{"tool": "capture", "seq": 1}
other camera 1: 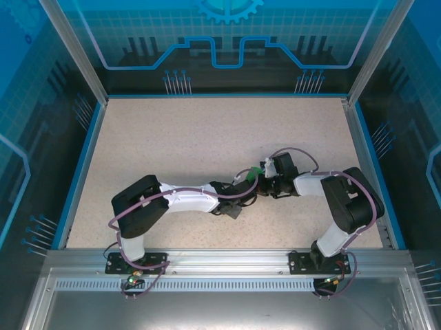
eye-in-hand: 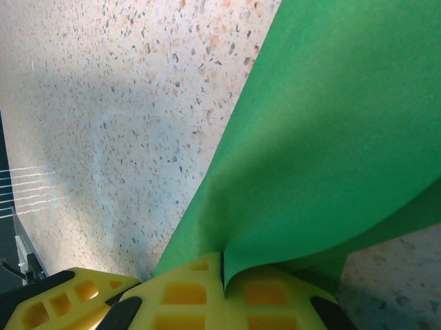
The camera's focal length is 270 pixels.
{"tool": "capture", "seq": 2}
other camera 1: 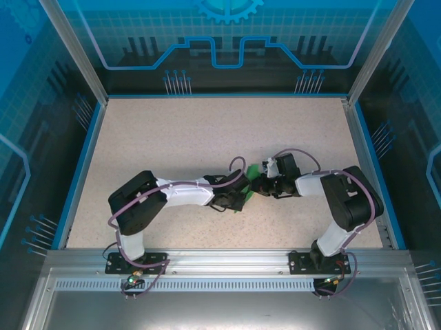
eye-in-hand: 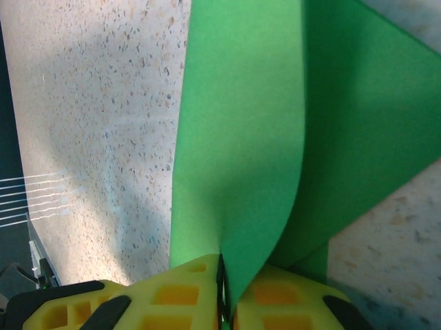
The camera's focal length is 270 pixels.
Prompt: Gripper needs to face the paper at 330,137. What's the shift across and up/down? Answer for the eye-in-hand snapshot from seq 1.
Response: The end effector points straight at the paper at 330,137 after shifting 2.3 cm to the right and 5.1 cm up.

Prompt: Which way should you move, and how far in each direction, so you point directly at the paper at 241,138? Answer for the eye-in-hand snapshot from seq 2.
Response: To line the gripper up with the paper at 241,138, it should move 0.5 cm to the right and 4.3 cm up.

